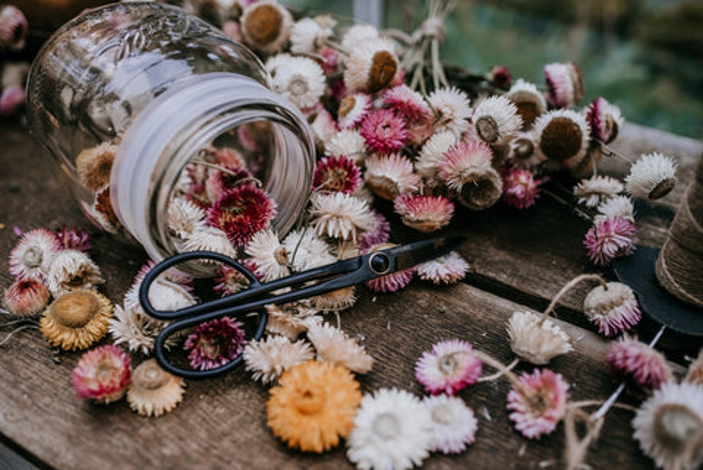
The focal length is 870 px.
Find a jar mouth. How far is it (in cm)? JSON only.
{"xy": [199, 132], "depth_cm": 39.3}
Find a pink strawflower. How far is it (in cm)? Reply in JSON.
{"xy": [538, 403], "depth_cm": 38.1}
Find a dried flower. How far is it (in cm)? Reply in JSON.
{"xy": [314, 406], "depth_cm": 37.3}
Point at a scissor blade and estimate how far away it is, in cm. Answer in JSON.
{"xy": [425, 251], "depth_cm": 44.1}
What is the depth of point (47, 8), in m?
0.576
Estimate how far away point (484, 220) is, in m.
0.499
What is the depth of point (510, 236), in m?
0.488
